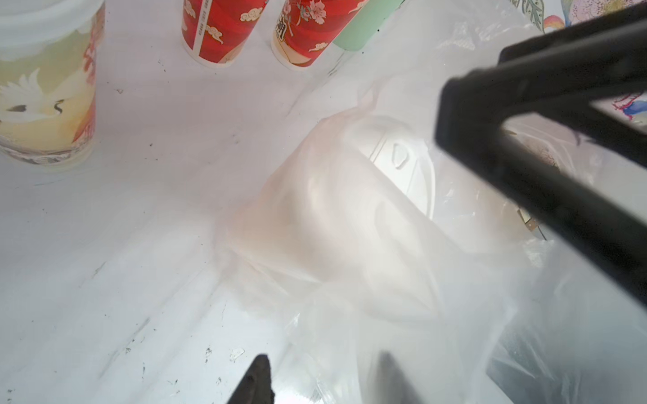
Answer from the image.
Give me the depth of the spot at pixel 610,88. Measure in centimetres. The depth is 6.0cm.
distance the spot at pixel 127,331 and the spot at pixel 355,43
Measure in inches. They're about 16.4in apart.
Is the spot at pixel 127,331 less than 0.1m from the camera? no
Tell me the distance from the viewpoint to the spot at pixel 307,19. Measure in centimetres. Its depth is about 31.0cm.
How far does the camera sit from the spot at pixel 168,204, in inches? Roughly 10.6in from the viewpoint.
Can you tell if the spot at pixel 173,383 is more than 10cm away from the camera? yes
